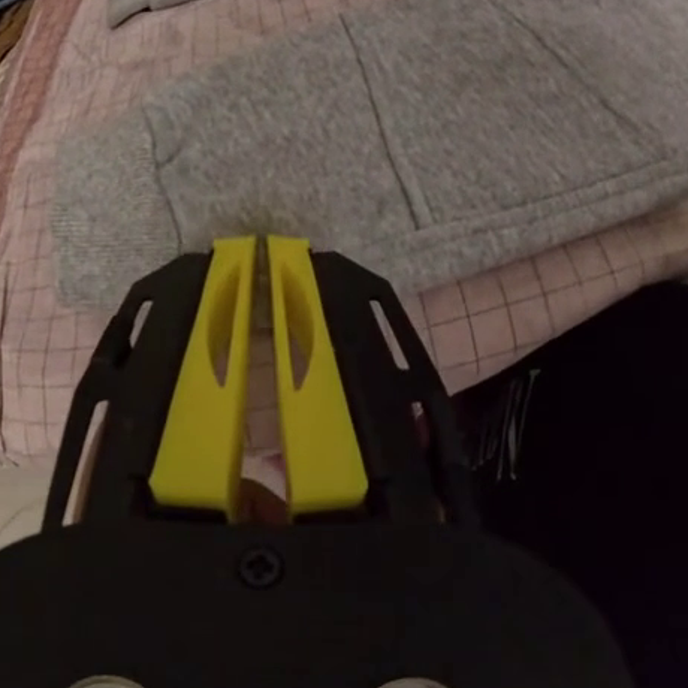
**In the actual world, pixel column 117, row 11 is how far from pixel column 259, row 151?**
Roughly 385 mm.

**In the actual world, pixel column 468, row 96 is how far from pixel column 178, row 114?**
Roughly 230 mm.

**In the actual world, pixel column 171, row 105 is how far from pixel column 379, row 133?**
Roughly 175 mm.

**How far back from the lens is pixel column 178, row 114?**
Roughly 284 mm.

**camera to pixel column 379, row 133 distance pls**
Roughly 269 mm.

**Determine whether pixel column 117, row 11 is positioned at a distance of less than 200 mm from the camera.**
No.

